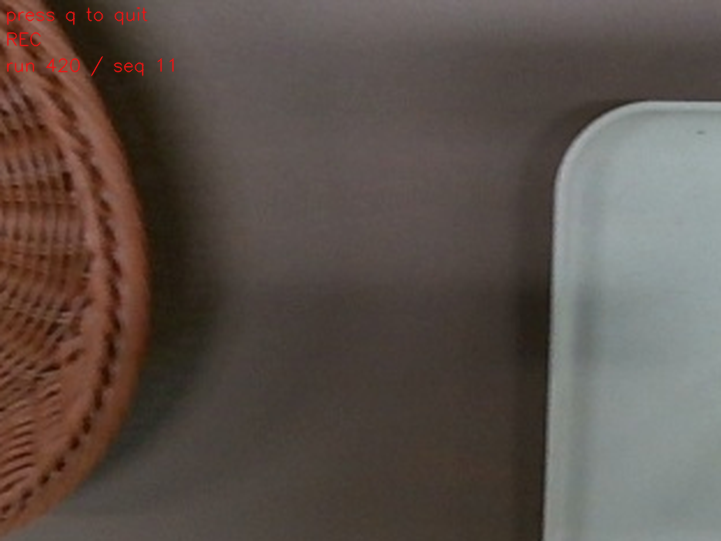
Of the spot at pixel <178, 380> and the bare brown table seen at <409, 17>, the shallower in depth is the bare brown table seen at <409, 17>.
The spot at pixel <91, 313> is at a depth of 33 cm.
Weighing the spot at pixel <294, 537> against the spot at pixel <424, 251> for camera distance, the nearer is the spot at pixel <424, 251>.
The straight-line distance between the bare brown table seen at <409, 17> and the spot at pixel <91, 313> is 16 cm.
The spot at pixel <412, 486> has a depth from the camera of 40 cm.
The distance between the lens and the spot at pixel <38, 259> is 37 cm.
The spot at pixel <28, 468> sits 37 cm from the camera.
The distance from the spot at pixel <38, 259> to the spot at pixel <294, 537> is 17 cm.
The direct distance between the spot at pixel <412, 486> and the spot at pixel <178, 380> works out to 11 cm.
